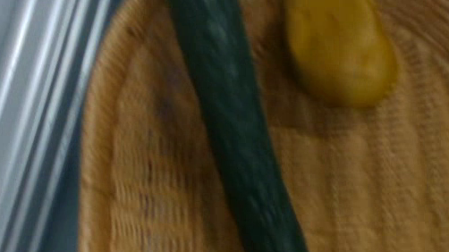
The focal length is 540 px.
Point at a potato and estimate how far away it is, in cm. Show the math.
Pixel: (339, 41)
Edges: (288, 42), (391, 42)
Size in pixels = 391 - 288 = 103 px
Physical size ~ 5.6 cm
Depth = focal length * physical size / size in pixels = 540 * 5.6 / 103 = 29.4 cm
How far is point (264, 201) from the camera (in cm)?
28.2
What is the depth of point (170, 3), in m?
0.279
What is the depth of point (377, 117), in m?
0.330
